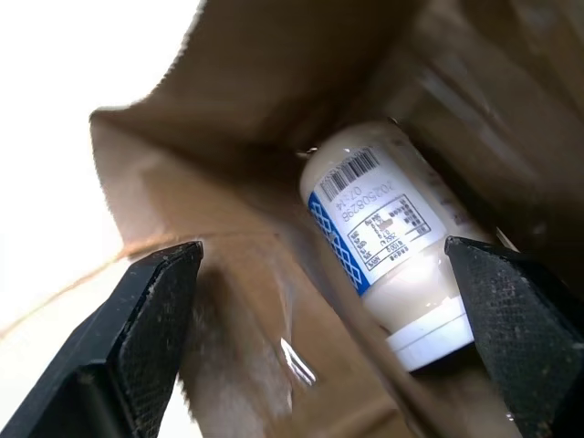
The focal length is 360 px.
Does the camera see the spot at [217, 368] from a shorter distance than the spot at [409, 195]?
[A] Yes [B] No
[A]
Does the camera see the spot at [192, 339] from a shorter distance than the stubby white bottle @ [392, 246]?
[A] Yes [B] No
[A]
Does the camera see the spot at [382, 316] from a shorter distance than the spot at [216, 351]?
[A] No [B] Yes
[A]
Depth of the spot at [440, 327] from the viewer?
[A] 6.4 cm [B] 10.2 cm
[B]
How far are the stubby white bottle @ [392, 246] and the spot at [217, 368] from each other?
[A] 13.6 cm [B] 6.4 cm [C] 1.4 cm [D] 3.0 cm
[B]
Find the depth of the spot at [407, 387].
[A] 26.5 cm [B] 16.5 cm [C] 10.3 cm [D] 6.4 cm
[C]
